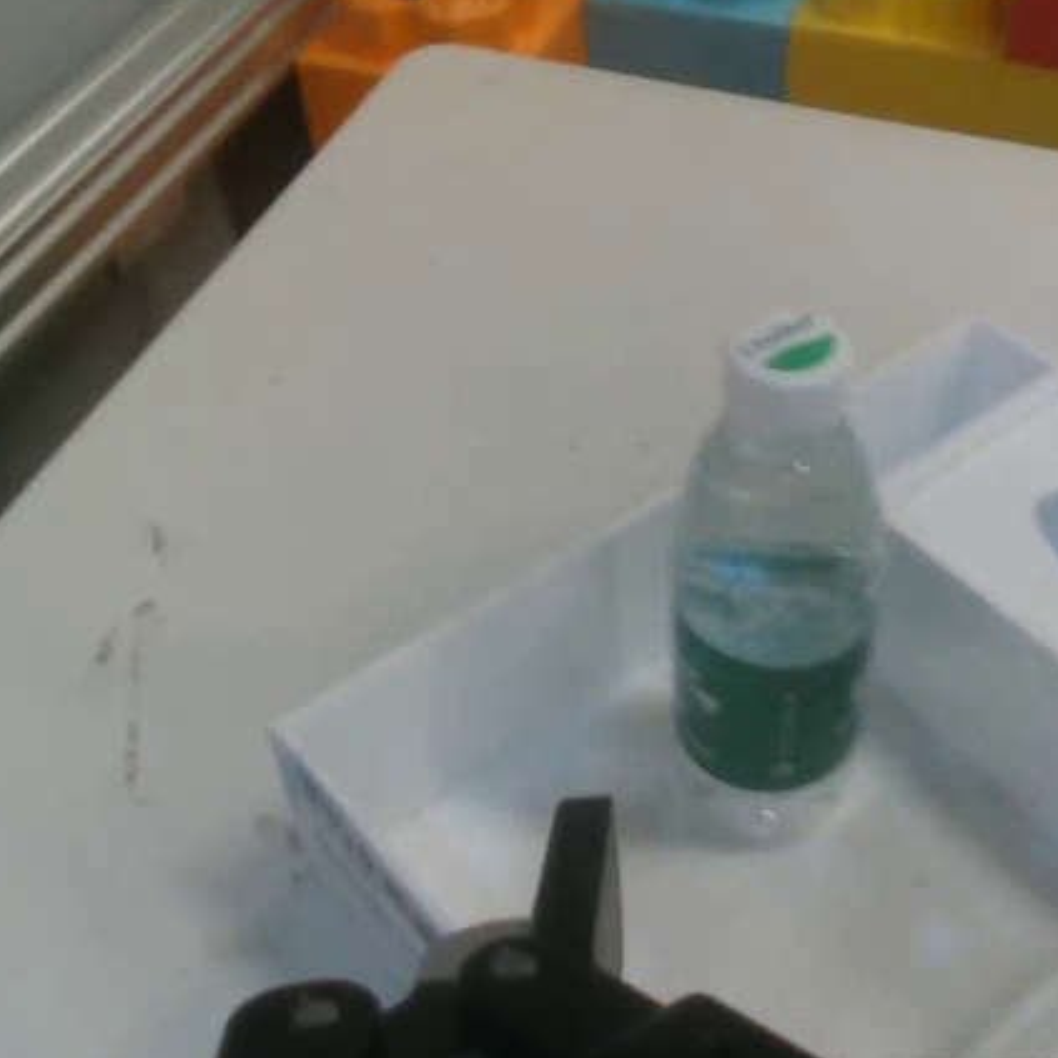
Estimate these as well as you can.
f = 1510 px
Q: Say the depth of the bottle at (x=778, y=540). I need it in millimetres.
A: 402
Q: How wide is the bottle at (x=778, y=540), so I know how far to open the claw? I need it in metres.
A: 0.056
